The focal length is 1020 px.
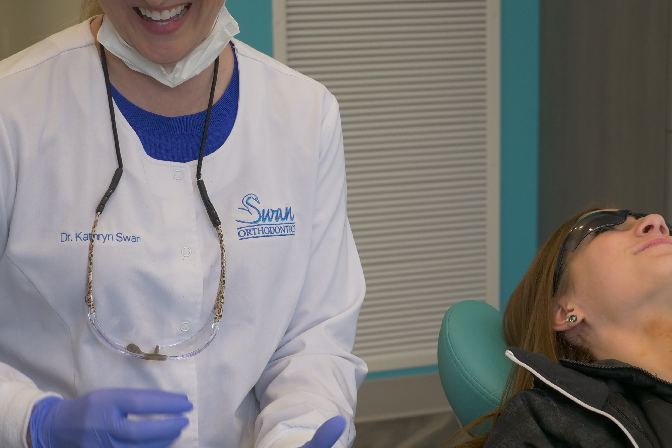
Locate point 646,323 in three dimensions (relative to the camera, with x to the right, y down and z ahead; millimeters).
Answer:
(508, 163, 1627)

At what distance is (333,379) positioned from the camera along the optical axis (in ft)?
4.62

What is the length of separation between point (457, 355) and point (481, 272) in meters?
1.52

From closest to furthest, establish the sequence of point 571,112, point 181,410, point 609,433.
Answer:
point 181,410 < point 609,433 < point 571,112

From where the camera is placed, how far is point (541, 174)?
3.14 m

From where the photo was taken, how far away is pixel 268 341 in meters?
1.41

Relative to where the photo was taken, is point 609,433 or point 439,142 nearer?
point 609,433

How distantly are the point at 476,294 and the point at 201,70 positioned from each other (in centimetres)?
194

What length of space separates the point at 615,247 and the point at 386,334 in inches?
61.6

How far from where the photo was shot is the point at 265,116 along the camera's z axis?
1444 millimetres

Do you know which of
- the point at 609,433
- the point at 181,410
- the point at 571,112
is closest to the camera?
the point at 181,410

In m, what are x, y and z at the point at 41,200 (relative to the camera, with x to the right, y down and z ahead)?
(-0.37, -0.03, 1.33)

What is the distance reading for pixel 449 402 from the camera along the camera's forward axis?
1687 millimetres

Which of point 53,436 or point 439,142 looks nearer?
point 53,436

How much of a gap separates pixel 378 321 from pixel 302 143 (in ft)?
5.71

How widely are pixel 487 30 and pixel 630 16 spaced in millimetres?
532

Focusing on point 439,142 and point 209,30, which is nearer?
point 209,30

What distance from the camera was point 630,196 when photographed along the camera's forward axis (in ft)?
8.79

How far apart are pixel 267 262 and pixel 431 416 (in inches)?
77.3

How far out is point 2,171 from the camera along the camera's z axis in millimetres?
1297

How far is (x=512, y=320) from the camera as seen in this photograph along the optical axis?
1.77 m

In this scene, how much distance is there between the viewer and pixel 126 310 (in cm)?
133

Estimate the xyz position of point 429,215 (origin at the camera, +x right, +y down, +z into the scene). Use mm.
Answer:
(287, -25, 3088)
